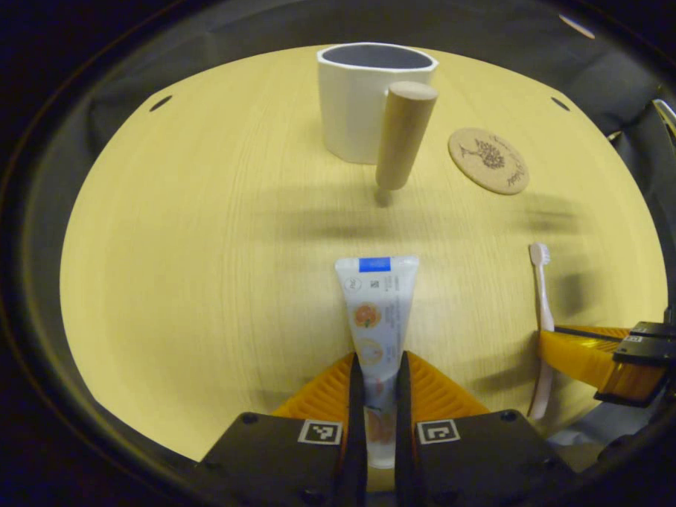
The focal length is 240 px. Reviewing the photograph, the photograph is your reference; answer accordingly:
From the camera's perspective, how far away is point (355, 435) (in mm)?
65

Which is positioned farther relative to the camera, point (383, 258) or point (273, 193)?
point (273, 193)

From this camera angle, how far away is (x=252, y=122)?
0.711 feet

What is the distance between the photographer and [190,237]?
0.182 metres

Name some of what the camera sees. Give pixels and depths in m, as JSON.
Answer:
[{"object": "desktop", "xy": [202, 231], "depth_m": 0.182}, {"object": "coaster", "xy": [488, 160], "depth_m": 0.191}, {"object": "toothpaste", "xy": [376, 313], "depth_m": 0.136}, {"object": "cup", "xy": [358, 97], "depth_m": 0.122}]

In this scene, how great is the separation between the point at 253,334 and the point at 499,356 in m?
0.192

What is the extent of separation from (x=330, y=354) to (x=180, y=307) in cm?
13.2

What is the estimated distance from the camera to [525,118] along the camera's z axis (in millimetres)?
220

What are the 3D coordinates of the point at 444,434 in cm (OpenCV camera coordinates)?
(3.2, 7.0, 5.2)

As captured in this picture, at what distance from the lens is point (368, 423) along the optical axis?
0.348 ft

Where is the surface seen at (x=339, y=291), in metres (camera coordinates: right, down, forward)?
(0.000, 0.030, 0.162)

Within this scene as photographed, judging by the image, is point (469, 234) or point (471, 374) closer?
point (471, 374)

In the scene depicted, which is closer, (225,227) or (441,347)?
(441,347)

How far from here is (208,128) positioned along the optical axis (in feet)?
0.728

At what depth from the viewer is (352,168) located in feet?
0.629

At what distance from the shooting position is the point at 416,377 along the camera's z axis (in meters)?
0.106

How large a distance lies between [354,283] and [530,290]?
0.155m

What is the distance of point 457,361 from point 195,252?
231 mm
